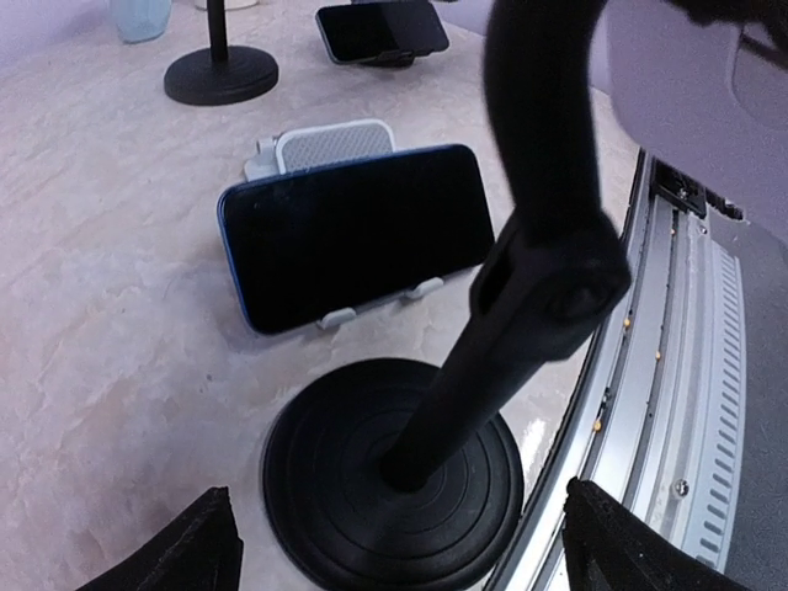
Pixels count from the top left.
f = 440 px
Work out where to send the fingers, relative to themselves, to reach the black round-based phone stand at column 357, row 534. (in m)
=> 0.015 m left, 0.057 m down and 0.029 m forward.
